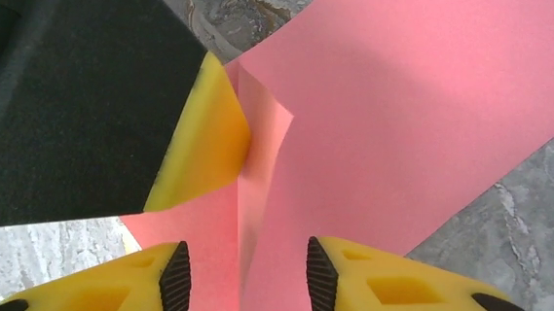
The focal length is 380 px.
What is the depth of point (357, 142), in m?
0.141
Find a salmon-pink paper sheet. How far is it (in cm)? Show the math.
Location: (410, 79)
Edges: (292, 20), (458, 210)
Span in the image = √((458 - 292)² + (210 - 20)²) = 252 px
True span ≈ 9.4 cm
Depth = focal length · true span / span in the image = 380 · 9.4 / 252 = 14.2 cm
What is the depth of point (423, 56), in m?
0.140
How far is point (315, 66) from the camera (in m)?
0.152
